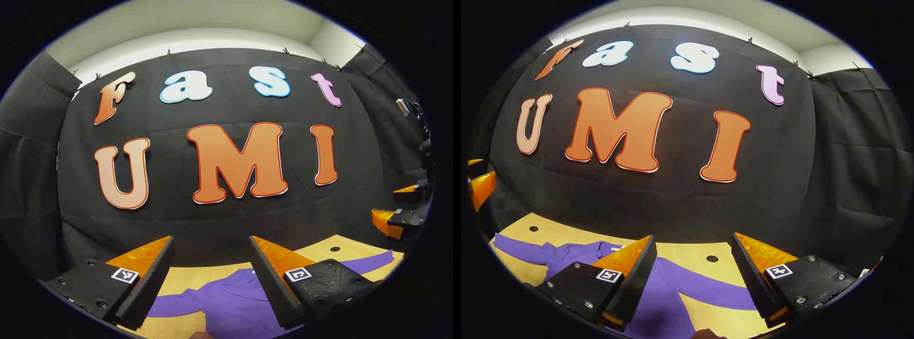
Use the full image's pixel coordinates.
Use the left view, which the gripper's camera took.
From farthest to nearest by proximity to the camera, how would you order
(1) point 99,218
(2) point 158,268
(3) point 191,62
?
(3) point 191,62 > (1) point 99,218 > (2) point 158,268

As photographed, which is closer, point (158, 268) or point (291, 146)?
point (158, 268)

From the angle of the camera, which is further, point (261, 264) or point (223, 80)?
point (223, 80)

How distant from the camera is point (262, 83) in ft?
2.077

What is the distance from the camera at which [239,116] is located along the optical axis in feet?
1.959

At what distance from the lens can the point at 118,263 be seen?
0.067m

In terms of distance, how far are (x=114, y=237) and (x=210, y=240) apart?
1.592 ft

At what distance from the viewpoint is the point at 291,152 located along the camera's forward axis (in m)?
0.612

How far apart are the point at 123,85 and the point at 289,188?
1036 millimetres

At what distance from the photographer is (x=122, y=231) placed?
20.70 inches

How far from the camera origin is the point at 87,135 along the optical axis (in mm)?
524

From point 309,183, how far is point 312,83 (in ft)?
2.301

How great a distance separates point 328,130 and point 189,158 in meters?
0.738

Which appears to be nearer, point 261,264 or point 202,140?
point 261,264

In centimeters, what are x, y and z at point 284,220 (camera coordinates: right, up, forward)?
(27.3, -26.3, 62.5)

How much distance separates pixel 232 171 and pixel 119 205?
1.718 feet

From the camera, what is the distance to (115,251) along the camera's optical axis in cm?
51.8

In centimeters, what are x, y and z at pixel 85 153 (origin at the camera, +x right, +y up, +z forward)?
(-71.6, 10.4, 51.6)

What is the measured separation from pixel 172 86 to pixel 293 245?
43.06 inches

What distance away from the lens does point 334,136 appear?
0.667 metres

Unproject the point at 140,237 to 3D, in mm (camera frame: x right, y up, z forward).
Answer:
(-385, -360, 542)

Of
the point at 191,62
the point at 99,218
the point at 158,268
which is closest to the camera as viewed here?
the point at 158,268

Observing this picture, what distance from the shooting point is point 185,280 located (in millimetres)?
482
